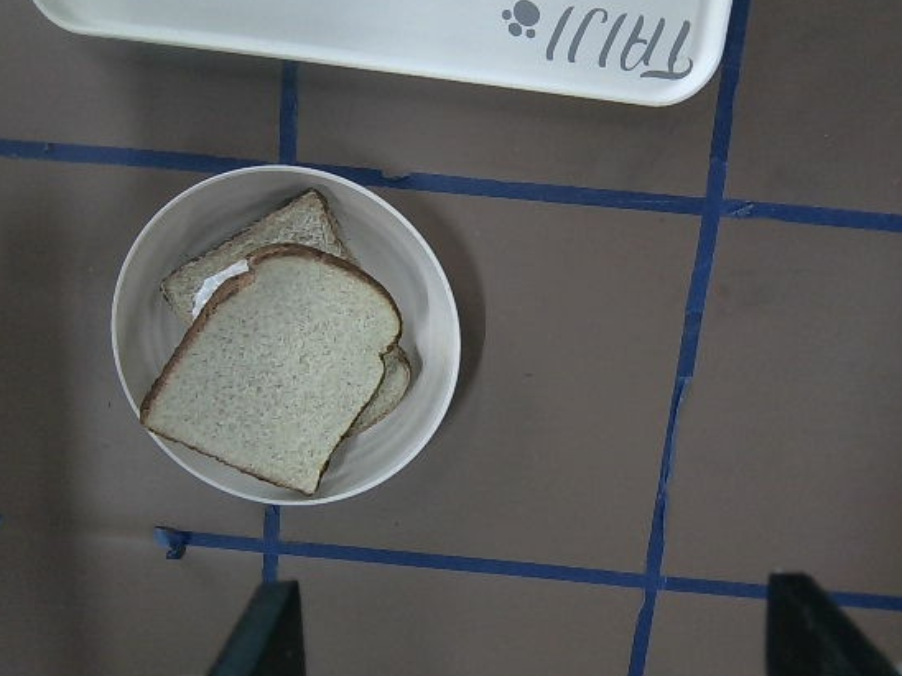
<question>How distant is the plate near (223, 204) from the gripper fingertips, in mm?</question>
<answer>That's about 333 millimetres.</answer>
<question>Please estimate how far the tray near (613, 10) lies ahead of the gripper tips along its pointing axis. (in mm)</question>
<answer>278 millimetres.</answer>
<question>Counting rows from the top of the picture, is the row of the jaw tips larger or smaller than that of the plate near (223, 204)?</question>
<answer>The row number is larger for the jaw tips.</answer>
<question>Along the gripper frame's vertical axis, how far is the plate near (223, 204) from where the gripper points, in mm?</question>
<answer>Shift 92 millimetres up.</answer>
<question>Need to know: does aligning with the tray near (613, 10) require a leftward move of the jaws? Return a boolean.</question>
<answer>False</answer>
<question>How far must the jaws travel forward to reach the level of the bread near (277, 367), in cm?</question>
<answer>Approximately 26.1 centimetres.</answer>
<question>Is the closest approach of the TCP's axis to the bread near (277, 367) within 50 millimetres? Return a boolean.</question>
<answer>False</answer>
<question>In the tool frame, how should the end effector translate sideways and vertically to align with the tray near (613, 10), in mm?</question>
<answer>It's 63 millimetres right and 196 millimetres up.</answer>
